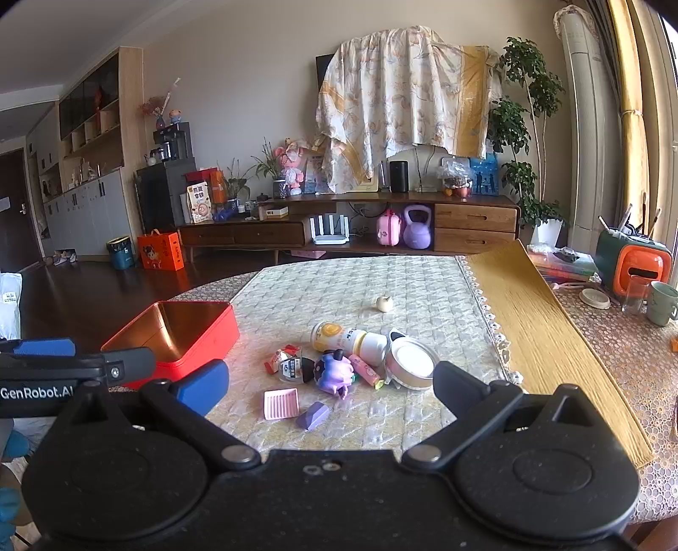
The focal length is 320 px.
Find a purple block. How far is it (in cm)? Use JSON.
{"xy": [312, 416], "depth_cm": 33.7}
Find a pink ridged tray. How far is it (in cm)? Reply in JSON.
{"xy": [281, 404], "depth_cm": 37.6}
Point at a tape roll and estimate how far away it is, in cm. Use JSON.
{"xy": [413, 363], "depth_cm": 38.5}
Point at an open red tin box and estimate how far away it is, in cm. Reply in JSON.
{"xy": [178, 339], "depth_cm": 55.4}
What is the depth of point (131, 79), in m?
2.15
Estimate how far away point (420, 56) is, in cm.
153.4
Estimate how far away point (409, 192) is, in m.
2.01
